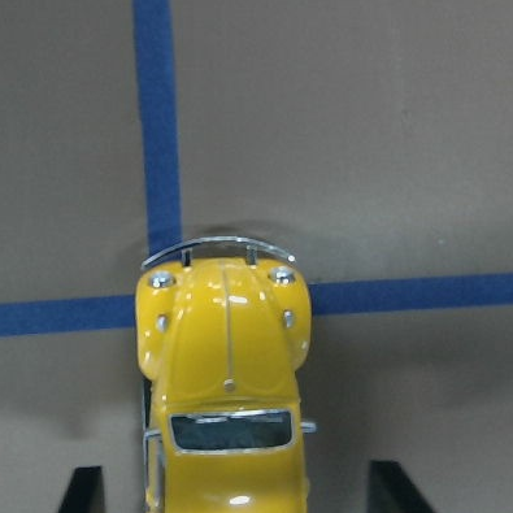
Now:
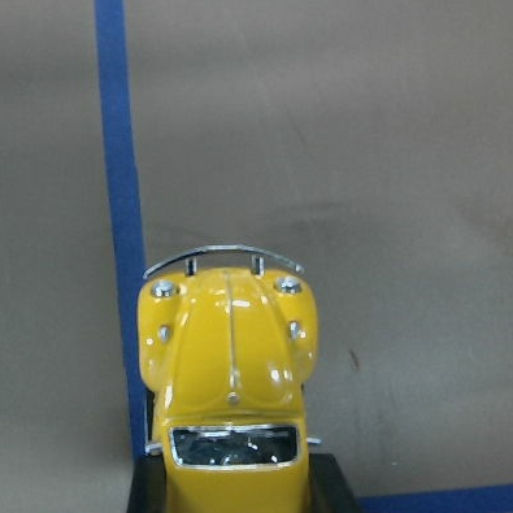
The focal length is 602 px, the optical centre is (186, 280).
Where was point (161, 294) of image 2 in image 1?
moved
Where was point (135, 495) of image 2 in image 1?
on the gripper
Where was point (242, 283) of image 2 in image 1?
moved
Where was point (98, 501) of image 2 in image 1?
[108, 275]
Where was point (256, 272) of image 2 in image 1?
moved
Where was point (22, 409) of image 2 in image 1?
[19, 166]
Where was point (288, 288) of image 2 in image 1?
moved
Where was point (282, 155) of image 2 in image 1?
out of view
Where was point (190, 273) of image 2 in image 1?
moved
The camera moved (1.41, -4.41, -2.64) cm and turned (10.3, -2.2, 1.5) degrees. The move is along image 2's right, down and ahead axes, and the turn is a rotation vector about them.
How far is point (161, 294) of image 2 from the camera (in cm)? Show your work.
Match in image 1: it moved, so can't triangulate
Depth by eye ≈ 15.5 cm
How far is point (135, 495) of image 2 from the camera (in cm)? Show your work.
Match in image 1: it moves with the camera, so can't triangulate
Depth by eye ≈ 13.6 cm
